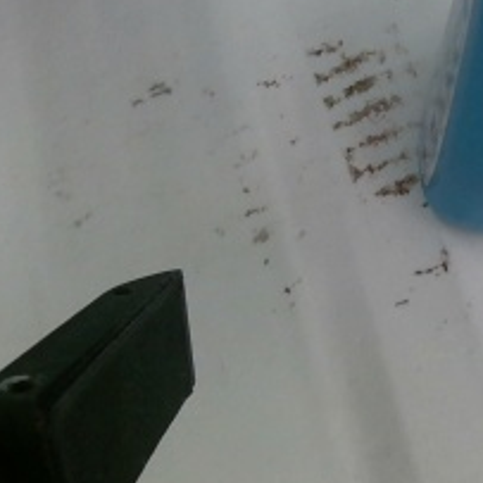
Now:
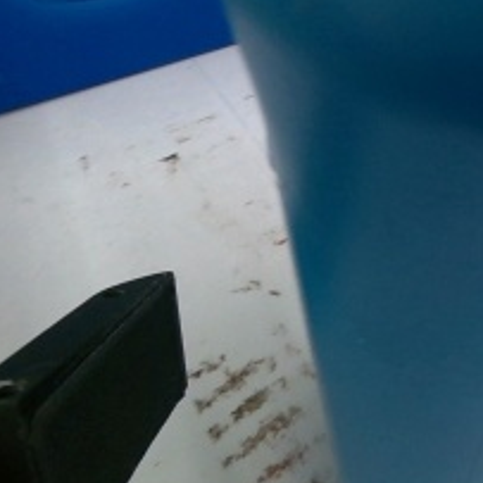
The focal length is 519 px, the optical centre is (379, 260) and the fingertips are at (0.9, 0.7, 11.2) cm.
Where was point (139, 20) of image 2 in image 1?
out of view
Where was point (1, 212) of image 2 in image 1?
out of view
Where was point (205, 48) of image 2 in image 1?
out of view
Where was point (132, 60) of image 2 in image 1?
out of view
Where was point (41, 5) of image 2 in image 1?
out of view
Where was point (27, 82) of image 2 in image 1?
out of view
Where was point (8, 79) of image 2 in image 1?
out of view
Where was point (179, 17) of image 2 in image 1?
out of view
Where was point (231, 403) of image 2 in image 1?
[345, 82]
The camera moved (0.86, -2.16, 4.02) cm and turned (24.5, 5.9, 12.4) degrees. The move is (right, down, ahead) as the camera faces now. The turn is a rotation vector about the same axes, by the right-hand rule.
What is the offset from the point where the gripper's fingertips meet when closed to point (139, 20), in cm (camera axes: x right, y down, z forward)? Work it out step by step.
Same point in image 1: out of view, so can't triangulate
Estimated depth ≈ 27.4 cm
Right of the camera ≈ -12.8 cm
Down from the camera ≈ -12.8 cm
From the fingertips = (right, down, depth) - fingertips = (-12.8, -12.8, 27.4) - (0.9, 0.7, 11.2) = (-13.7, -13.5, 16.2) cm
Is that point where the fingertips would close? no
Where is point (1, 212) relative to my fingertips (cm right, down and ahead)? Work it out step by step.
Same point in image 1: out of view, so can't triangulate
Estimated depth ≈ 22.7 cm
Right of the camera ≈ -16.7 cm
Down from the camera ≈ -2.1 cm
From the fingertips = (right, down, depth) - fingertips = (-16.7, -2.1, 22.7) - (0.9, 0.7, 11.2) = (-17.6, -2.8, 11.5) cm
Is that point where the fingertips would close? no
